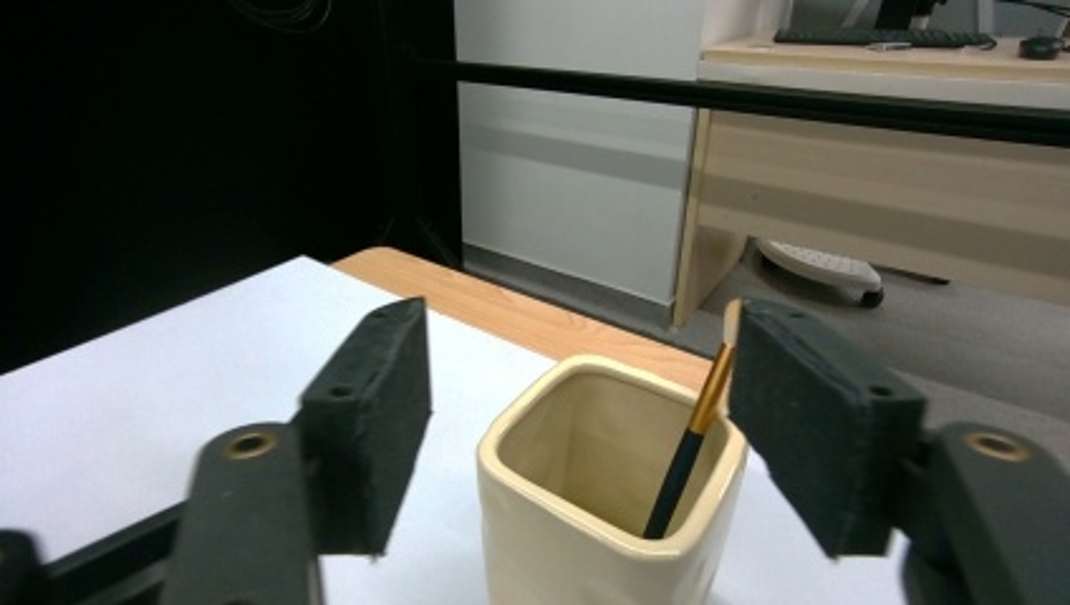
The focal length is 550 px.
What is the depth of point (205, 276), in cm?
132.3
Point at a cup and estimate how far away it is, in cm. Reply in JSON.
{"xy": [606, 530], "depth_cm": 16.1}
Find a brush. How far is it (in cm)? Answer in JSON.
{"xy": [692, 442], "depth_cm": 19.7}
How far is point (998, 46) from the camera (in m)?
1.15
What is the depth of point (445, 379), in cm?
39.9
